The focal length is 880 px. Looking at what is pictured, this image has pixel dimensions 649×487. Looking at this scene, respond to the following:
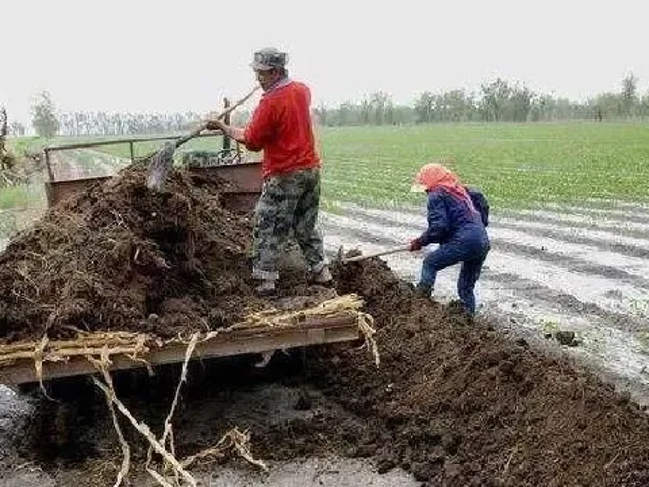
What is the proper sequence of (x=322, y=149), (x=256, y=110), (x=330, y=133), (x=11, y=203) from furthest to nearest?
(x=330, y=133) > (x=322, y=149) > (x=11, y=203) > (x=256, y=110)

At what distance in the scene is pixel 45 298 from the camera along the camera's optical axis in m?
5.31

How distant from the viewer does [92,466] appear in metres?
5.34

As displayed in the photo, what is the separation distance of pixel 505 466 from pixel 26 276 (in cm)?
303

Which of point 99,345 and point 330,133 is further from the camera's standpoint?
point 330,133

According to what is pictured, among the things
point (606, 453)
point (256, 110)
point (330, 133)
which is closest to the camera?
point (606, 453)

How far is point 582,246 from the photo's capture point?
12.4 m

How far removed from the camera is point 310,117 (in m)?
6.34

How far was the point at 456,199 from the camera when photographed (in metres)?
7.32

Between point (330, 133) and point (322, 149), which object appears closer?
point (322, 149)

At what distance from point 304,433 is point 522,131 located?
58113 mm

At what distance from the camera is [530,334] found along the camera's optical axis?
783cm

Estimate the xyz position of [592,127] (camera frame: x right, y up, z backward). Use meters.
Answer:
(20.13, 8.68, -65.02)

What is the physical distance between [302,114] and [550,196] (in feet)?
45.1

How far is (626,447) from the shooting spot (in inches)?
165

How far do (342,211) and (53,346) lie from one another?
1344 centimetres

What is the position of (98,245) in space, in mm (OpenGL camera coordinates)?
(-1463, -13, -5729)

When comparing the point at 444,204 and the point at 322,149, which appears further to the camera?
the point at 322,149

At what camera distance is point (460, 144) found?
47.0 metres

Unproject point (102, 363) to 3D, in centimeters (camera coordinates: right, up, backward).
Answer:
(-121, -65, -483)

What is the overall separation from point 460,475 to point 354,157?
34381mm

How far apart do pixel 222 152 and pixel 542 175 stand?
1777cm

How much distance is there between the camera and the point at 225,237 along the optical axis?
680 centimetres
